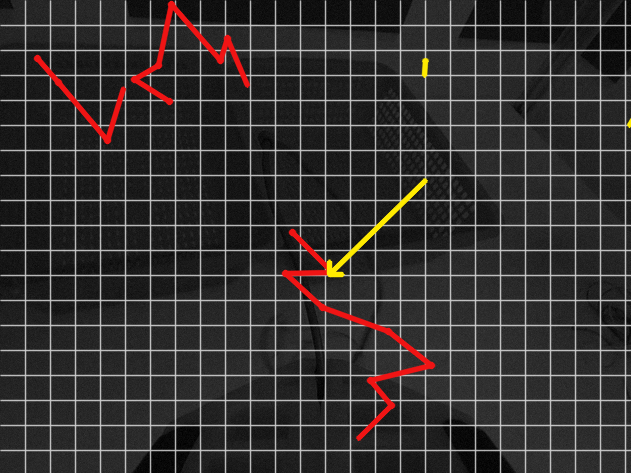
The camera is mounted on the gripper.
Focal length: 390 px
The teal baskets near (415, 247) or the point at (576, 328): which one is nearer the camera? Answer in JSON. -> {"answer": "teal baskets near (415, 247)"}
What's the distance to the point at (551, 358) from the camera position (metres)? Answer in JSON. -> {"answer_m": 0.474}
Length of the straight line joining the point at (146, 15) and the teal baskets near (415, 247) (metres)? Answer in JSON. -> {"answer_m": 0.453}
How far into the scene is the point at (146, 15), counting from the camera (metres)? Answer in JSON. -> {"answer_m": 0.504}
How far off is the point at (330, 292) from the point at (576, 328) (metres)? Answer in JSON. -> {"answer_m": 0.338}
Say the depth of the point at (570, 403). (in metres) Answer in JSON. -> {"answer_m": 0.444}
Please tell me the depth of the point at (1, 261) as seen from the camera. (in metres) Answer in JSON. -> {"answer_m": 0.328}
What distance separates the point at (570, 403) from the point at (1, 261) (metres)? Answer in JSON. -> {"answer_m": 0.598}
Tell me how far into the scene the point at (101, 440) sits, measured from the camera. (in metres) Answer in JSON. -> {"answer_m": 0.326}
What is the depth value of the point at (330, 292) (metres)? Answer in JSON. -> {"answer_m": 0.462}
